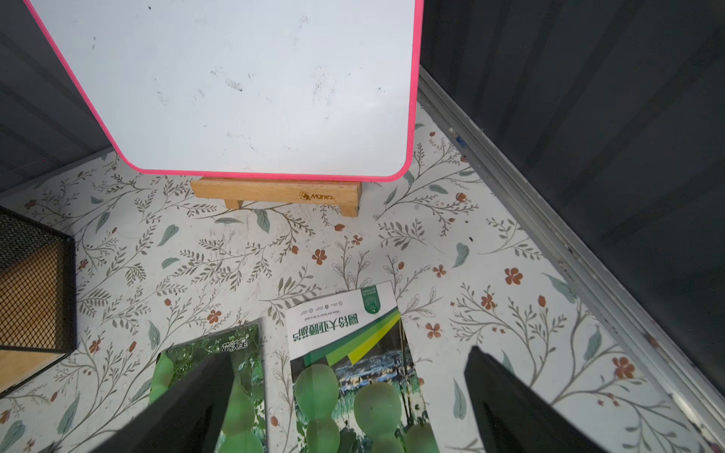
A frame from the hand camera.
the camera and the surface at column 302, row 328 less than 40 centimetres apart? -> yes
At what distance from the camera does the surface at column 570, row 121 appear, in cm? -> ~25.4 centimetres
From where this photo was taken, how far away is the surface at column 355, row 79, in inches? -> ~8.5 inches
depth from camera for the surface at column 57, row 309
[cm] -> ~29.8 centimetres
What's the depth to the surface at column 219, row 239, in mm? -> ~324 millimetres
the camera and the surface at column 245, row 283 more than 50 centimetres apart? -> no
